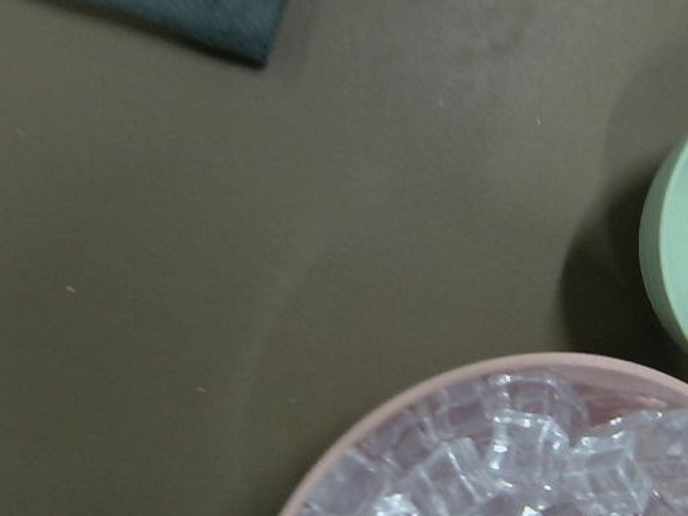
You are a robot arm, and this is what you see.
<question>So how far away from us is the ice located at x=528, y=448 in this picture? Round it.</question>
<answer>That's 24 centimetres.</answer>
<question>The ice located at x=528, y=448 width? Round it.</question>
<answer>3 centimetres or so.</answer>
